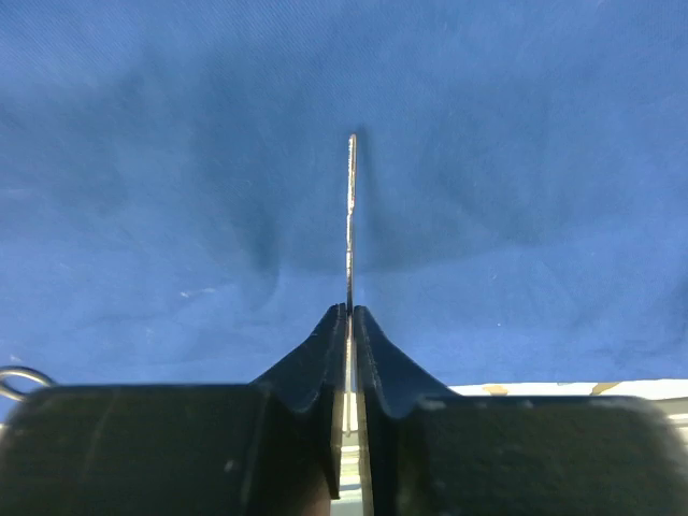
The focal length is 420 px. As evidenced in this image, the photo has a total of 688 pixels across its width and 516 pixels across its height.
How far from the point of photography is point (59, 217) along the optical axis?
136 mm

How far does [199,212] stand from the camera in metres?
0.14

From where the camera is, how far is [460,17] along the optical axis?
3.97 inches

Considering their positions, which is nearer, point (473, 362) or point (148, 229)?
point (148, 229)

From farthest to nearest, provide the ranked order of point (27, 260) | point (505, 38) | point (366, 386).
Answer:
point (27, 260) → point (505, 38) → point (366, 386)

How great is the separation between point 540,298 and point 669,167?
64mm

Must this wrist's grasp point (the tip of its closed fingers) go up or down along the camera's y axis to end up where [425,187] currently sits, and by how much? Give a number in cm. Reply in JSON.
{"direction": "up", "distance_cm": 4.3}

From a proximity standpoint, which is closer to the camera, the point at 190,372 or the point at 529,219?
the point at 529,219

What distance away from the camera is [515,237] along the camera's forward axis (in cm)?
15.2

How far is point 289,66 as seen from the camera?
10.6 centimetres

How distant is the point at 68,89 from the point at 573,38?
12.9 cm

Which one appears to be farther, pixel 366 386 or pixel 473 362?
pixel 473 362

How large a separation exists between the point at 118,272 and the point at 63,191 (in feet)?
0.12

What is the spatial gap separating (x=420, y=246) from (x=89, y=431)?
5.17 inches

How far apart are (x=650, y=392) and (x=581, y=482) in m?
0.28

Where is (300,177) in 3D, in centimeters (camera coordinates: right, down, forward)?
(-1.6, -2.7, 13.1)

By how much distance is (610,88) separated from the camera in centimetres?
11.5

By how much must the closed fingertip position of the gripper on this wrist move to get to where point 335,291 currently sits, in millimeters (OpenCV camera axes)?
(-5, -7, 20)

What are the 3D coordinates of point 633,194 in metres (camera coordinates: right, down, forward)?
(0.094, -0.024, 0.139)

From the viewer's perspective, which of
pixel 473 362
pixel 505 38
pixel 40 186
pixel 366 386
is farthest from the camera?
pixel 473 362

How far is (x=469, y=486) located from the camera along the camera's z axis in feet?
0.10

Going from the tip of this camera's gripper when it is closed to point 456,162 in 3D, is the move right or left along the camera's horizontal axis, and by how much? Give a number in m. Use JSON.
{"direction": "right", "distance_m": 0.033}

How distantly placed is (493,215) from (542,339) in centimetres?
7.5

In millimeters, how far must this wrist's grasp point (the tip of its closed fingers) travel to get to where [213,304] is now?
59

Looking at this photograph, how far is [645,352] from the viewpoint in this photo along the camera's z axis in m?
0.18

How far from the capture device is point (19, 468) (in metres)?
0.03

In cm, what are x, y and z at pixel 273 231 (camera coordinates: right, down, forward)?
(-2.7, -1.1, 14.6)
